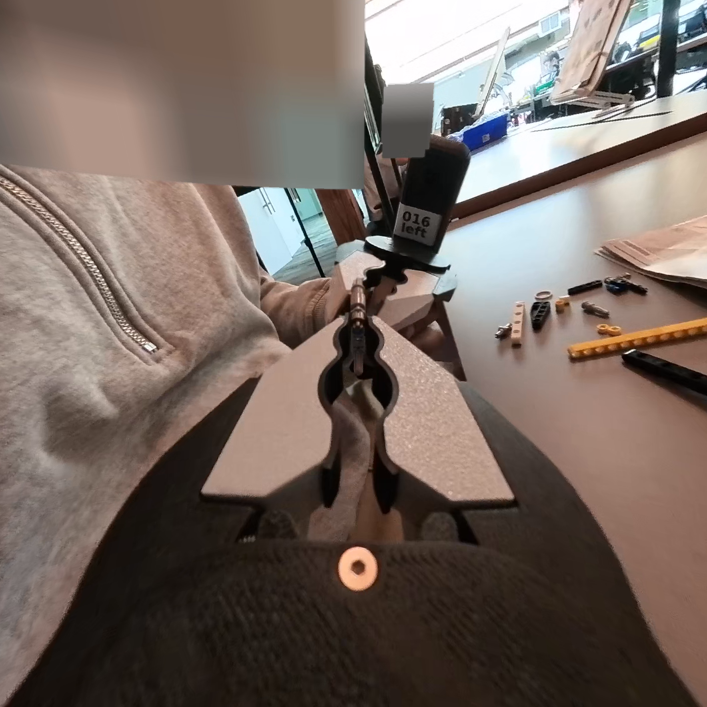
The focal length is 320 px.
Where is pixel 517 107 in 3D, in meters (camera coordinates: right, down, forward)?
(2.279, -3.408, 4.334)

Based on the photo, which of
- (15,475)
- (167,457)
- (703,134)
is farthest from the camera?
(703,134)

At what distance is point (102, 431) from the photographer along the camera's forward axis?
0.530 ft

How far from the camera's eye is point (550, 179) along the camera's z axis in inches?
26.46

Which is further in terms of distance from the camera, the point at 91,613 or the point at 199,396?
the point at 199,396

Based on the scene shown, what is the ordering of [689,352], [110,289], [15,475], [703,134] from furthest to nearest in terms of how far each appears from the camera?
[703,134], [689,352], [110,289], [15,475]

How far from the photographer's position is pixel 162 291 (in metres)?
0.227

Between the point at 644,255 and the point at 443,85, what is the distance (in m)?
6.109

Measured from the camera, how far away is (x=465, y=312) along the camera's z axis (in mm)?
369

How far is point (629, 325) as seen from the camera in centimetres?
25.2

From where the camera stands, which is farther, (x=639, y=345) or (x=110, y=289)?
(x=639, y=345)

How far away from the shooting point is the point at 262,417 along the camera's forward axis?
82mm

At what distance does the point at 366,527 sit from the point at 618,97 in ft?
4.755

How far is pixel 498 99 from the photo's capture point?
15.025 feet

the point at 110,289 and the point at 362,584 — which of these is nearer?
the point at 362,584

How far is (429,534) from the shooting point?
0.190 ft

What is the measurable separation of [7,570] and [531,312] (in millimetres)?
371

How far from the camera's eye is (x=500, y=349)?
0.950ft

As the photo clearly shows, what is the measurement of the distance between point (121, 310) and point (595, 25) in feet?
4.799

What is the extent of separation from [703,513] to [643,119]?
1050mm

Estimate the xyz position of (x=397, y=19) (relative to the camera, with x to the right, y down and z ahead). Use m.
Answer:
(0.658, -4.922, 4.617)

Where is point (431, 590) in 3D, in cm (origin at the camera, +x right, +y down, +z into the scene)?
(1.2, 3.5, 4.8)

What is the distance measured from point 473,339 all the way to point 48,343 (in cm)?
30.8
